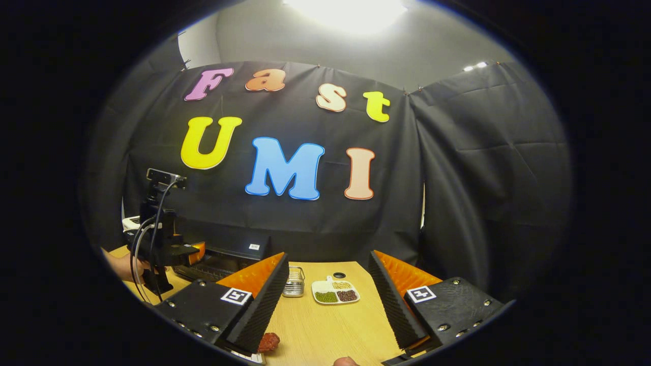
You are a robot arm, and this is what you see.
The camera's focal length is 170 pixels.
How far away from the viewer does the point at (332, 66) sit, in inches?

36.7 inches from the camera.

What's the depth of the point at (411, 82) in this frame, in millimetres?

The camera is 1114 millimetres from the point at (411, 82).

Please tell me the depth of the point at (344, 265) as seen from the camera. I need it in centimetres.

Roughly 68.8 centimetres from the viewpoint.

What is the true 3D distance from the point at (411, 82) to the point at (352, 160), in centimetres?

About 125.7 centimetres apart.

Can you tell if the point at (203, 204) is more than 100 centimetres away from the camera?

nope

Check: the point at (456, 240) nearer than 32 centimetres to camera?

nope

